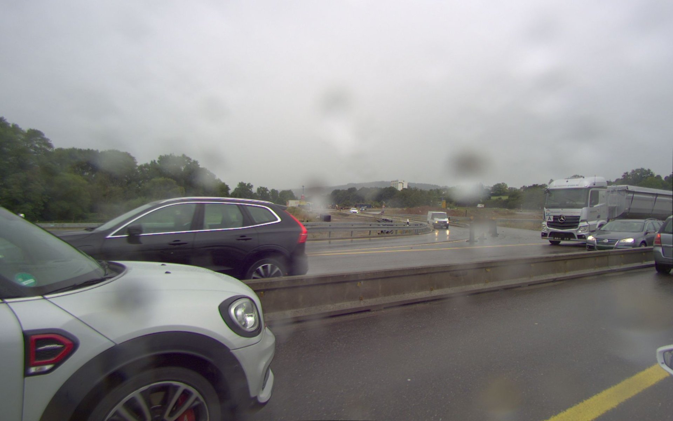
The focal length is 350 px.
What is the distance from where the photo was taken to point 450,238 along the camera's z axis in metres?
23.6

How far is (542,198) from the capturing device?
62.8ft

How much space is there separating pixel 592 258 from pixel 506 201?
13985 millimetres

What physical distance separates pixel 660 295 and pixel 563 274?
9.62ft

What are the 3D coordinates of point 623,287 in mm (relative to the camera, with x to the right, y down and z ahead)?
(7674, 1937, 9321)

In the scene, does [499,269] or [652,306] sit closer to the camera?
[499,269]

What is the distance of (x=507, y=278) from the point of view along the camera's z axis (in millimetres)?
6999

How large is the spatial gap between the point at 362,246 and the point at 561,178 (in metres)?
12.3

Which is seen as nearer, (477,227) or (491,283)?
(491,283)

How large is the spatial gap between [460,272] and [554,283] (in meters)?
2.98

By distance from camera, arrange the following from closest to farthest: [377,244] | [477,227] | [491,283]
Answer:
1. [491,283]
2. [377,244]
3. [477,227]

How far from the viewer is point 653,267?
8937mm

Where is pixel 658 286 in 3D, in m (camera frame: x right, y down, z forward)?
(8.03, 1.77, 8.67)

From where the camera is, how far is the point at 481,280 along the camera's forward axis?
6.71 meters

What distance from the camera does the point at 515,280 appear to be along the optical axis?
7316 mm

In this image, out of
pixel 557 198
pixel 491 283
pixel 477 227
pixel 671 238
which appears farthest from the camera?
pixel 477 227

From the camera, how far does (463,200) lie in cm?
2349

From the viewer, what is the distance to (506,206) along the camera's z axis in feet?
73.3

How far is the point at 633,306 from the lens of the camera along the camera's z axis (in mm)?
9026

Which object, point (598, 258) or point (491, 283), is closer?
point (491, 283)

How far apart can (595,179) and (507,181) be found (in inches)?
197

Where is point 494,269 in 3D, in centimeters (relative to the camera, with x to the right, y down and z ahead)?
(313, 109, 695)

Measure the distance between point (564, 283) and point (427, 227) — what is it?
2910 centimetres
